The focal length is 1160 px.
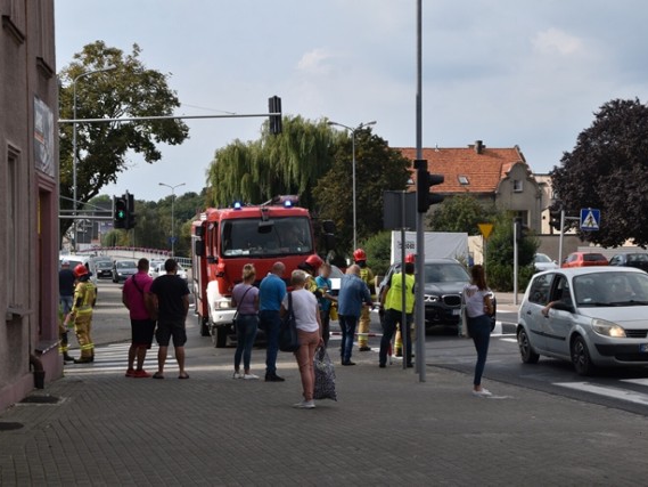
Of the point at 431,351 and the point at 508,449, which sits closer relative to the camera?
the point at 508,449

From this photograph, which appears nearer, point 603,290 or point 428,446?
point 428,446

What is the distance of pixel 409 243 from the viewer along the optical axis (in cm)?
4375

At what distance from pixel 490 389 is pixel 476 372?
44.2 inches

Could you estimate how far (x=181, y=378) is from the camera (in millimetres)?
16801

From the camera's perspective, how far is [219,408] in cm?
1293

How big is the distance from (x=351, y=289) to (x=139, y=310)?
3.91m

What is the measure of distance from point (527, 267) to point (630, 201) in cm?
741

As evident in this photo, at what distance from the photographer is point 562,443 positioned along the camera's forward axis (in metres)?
10.3

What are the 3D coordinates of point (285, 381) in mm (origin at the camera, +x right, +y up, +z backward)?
(-550, -1956, -16428)

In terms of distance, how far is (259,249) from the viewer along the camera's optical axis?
2347 centimetres

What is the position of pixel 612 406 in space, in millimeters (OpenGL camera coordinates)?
(3355, -1896, -13438)

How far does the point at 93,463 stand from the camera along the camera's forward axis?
29.4ft

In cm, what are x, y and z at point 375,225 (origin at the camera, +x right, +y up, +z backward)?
(300, 107, -6779)

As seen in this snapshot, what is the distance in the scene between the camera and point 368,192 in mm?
66916

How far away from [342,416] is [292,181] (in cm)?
5630

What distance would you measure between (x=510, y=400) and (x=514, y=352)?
737 centimetres

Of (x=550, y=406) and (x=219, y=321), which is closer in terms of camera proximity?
(x=550, y=406)

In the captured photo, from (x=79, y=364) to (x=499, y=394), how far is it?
9.15 m

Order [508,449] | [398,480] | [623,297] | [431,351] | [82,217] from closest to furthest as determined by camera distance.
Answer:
[398,480] < [508,449] < [623,297] < [431,351] < [82,217]

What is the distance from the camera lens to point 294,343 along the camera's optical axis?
12996mm

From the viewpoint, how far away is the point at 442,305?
84.0 feet

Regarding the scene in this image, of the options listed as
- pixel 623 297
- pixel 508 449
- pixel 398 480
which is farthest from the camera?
pixel 623 297
